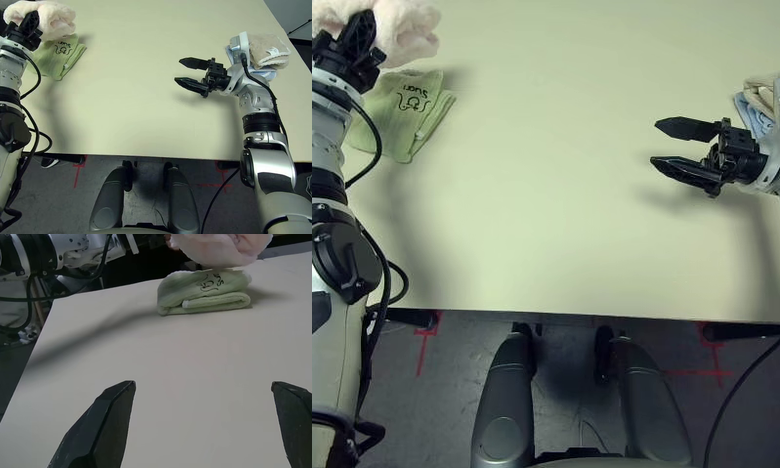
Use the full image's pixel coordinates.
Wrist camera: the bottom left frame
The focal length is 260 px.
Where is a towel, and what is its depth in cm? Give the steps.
Position in the image: (222, 236)
Edges: (170, 239), (271, 239)
Apparent span = 271 - 170 = 101 px
Physical span: about 17.0 cm
Distance = focal length * physical span / apparent span = 260 * 17.0 / 101 = 43.8 cm
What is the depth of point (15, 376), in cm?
160.9
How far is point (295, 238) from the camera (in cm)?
118.4
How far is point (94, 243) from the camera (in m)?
0.408
